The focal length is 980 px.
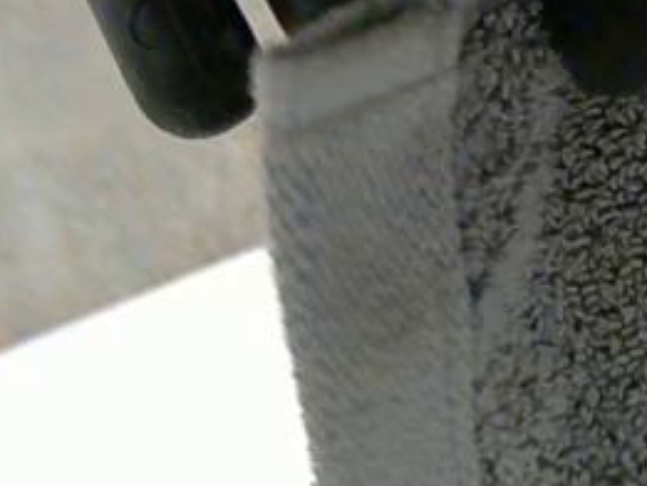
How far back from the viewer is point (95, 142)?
651 mm

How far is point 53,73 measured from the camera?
0.634 m

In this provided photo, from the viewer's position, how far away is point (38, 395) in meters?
0.596

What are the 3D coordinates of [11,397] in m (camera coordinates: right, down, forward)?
(-0.175, 0.086, 0.607)

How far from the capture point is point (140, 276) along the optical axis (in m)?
0.682

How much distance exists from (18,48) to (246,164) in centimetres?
15.8

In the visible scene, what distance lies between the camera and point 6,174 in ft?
2.128

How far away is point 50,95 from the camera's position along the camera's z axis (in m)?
0.638

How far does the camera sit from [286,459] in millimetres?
443

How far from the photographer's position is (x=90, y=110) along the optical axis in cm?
64.4

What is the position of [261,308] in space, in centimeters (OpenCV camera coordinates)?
(-3.4, 3.7, 59.7)

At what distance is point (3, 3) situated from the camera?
616 mm

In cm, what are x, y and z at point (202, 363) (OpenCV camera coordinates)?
(-6.3, 6.3, 55.3)
